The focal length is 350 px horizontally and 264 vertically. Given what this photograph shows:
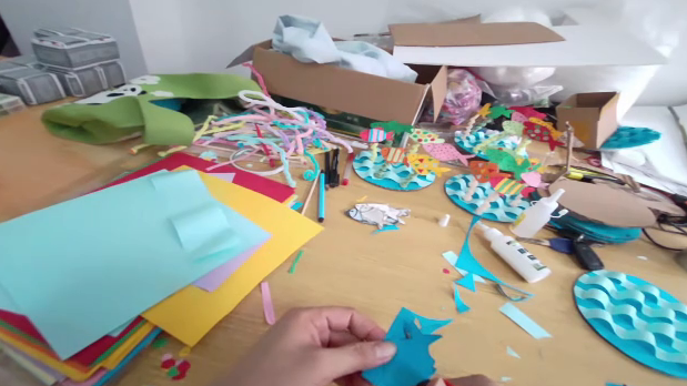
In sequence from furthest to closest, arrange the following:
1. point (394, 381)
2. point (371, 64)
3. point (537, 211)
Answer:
point (371, 64)
point (537, 211)
point (394, 381)

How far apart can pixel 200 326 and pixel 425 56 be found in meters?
0.646

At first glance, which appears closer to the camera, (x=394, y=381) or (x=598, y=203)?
(x=394, y=381)

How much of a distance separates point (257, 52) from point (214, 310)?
1.707 feet

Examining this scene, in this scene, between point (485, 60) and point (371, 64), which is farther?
point (485, 60)

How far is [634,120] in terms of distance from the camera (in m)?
0.866

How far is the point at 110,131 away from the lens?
556 mm

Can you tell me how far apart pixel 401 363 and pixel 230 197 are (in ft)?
1.041

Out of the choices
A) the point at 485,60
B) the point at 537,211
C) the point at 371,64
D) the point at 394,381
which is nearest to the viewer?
the point at 394,381

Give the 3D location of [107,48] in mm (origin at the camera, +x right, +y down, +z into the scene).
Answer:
(-471, -386, 678)

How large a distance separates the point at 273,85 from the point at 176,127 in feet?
0.815

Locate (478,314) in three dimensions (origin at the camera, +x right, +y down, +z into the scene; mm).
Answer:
(147, 171, 390)

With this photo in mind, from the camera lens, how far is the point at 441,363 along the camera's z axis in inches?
13.51

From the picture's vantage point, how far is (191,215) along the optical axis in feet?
1.417

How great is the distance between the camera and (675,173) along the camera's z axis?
0.696 m

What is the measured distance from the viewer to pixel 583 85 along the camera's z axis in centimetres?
81.1

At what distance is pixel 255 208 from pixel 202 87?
32.2 cm

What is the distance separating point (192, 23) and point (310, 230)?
3.931ft

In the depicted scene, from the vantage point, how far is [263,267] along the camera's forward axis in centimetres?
39.7

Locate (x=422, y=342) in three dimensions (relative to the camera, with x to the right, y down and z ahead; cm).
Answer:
(5.5, 13.4, 25.3)

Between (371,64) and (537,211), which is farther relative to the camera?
(371,64)

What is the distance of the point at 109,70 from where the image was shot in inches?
27.95

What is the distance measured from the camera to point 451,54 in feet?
2.071
